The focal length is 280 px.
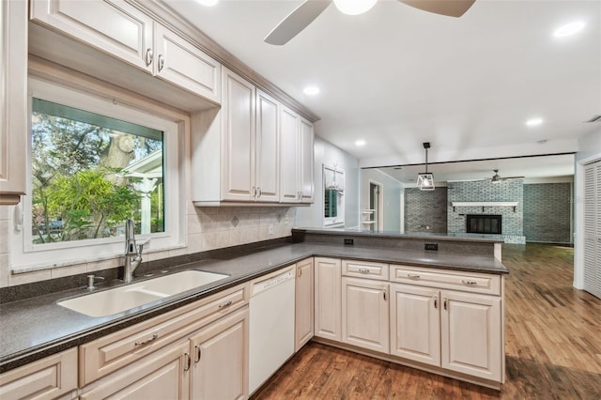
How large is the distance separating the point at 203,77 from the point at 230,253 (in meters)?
1.46

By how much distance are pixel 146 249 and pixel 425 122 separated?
332 centimetres

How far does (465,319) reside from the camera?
2125 mm

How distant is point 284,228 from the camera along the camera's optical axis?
3385 mm

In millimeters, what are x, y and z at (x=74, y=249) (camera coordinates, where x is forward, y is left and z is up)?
(1622, 1287, -281)

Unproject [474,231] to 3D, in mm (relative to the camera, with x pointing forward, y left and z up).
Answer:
(10492, -6422, -1160)

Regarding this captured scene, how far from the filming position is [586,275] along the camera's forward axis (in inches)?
172

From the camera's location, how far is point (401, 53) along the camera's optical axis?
2002mm

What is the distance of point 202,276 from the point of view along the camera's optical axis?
1.96m

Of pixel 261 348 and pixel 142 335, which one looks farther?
pixel 261 348

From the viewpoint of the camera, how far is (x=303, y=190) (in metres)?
3.19

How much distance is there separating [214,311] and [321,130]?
2982 mm

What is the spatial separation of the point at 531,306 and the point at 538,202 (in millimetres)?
8911

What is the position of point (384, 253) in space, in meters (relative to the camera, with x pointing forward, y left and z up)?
(2.72, -0.80, -0.51)

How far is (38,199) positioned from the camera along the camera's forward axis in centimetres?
150

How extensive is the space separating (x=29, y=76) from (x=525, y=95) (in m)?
3.71

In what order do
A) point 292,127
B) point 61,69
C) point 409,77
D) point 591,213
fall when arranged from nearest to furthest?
point 61,69 → point 409,77 → point 292,127 → point 591,213

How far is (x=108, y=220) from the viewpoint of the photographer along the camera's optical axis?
5.98 ft

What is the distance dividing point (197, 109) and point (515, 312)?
14.2 ft

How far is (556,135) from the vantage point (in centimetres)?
414

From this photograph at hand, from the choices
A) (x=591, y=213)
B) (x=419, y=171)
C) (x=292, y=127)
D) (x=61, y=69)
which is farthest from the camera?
(x=419, y=171)

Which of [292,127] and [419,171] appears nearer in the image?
[292,127]

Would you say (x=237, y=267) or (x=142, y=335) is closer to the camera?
(x=142, y=335)
